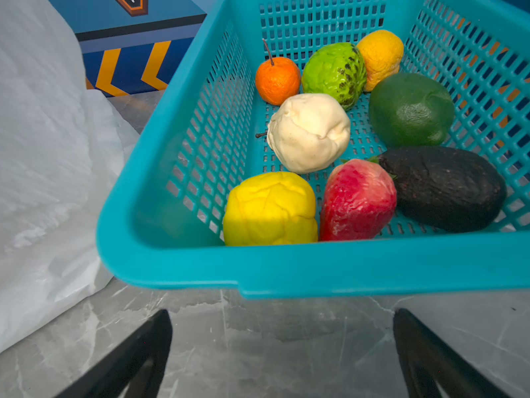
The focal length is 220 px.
**Question:** To get my fingers lined up with the teal basket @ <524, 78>, which way and how far do I move sideways? I need it in inches.
**Answer:** 6.9 inches right

**Question:** How far sideways must you move the gripper to be aligned with the fruit @ <411, 108>? I need it in inches.
**Answer:** 4.6 inches right

**Question:** Which way, and how far, should the hand shift sideways to be centered on the lemon @ <270, 210>? I need it in inches.
**Answer:** 0.2 inches left

**Question:** The fruit @ <411, 108>: still ahead of the fingertips after they advance 13 inches in the direction they face? (Y/N)
**Answer:** N

**Question:** depth from camera for the lemon @ <270, 210>
I need it in inches.
**Answer:** 5.2 inches

